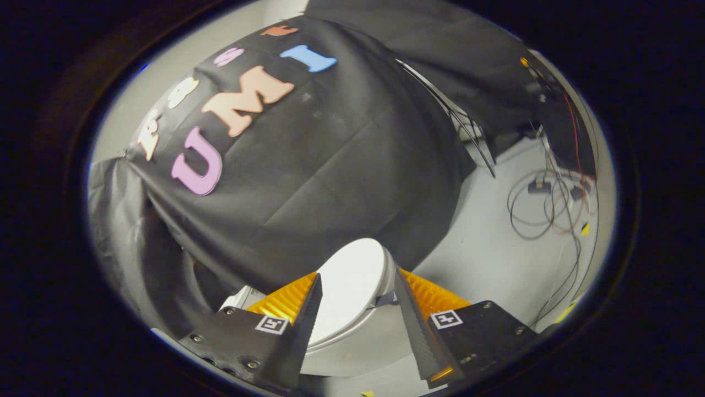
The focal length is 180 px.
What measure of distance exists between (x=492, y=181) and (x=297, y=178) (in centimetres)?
102.1

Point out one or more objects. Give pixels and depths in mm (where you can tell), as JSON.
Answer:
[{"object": "black cloth wall", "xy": [330, 176], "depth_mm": 726}, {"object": "white toilet lid", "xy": [350, 284], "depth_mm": 397}, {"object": "toilet bowl", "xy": [352, 353]}, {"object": "grey floor", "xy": [484, 259], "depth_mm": 542}]

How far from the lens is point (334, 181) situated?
73.1 cm

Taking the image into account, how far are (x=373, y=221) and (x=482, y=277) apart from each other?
536 mm

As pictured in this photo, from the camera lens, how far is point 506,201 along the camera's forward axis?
24.70 inches

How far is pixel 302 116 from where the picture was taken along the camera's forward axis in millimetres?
652

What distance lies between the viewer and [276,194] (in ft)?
2.322

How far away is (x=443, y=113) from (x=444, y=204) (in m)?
0.578

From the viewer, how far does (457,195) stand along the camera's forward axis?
0.901 metres

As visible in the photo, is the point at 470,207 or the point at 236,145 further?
the point at 470,207

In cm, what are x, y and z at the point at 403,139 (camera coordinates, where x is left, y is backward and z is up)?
(-21.0, -73.6, 34.0)

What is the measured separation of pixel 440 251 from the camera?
31.95 inches

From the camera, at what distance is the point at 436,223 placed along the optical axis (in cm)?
85.8

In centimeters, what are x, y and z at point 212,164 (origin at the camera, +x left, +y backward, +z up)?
(66.4, -61.8, 21.8)

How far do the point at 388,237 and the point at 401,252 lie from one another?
0.130m

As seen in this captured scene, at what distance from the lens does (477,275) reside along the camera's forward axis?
1.691 ft

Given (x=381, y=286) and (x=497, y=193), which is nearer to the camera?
(x=381, y=286)

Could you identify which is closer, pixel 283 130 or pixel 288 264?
pixel 283 130
